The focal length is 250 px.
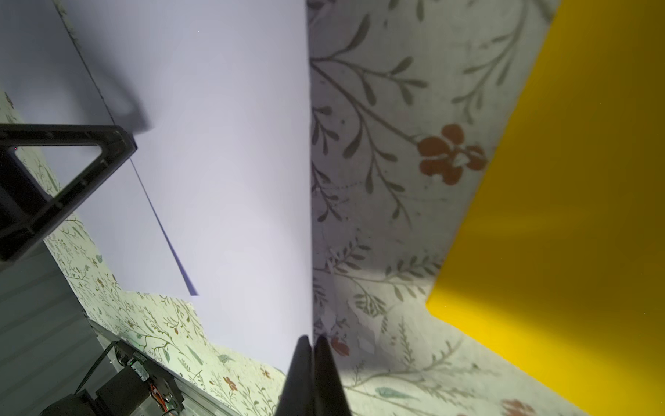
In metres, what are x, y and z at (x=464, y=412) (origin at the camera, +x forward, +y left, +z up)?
(0.122, -0.063, -0.091)

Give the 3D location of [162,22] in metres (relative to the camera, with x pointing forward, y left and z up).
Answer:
(0.114, 0.083, 0.084)

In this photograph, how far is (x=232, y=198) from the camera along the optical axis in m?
0.138

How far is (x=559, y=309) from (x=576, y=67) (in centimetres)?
6.9

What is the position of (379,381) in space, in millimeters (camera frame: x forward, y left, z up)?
(143, -26, -92)

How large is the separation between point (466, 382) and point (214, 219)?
0.509 ft

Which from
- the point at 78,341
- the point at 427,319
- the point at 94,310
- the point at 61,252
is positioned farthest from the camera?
the point at 78,341

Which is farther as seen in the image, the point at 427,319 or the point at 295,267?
the point at 295,267

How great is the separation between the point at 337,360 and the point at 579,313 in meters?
0.116

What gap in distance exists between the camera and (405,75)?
0.270 feet

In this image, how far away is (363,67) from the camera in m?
0.087

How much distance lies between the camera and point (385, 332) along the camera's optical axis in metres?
0.127

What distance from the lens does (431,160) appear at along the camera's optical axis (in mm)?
88

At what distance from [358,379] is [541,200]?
0.131m

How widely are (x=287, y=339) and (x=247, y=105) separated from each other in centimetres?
14.1

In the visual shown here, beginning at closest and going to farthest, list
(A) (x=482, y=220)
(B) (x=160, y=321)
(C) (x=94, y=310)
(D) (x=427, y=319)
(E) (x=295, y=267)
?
(A) (x=482, y=220)
(D) (x=427, y=319)
(E) (x=295, y=267)
(B) (x=160, y=321)
(C) (x=94, y=310)

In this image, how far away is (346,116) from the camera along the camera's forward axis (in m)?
0.095

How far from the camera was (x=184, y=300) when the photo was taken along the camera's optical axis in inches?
9.00

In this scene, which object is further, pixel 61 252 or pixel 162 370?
pixel 61 252

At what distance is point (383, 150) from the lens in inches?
3.70

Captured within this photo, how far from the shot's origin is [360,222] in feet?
0.360

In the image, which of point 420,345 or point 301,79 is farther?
point 420,345

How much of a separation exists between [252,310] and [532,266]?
160 mm
